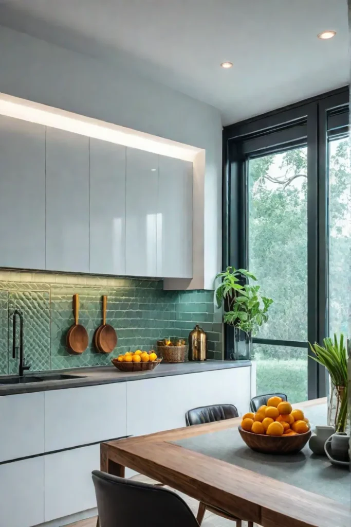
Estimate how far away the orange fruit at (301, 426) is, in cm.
198.0
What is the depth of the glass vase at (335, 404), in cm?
208.6
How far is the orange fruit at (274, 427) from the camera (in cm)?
192.8
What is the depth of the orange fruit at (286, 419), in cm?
200.6
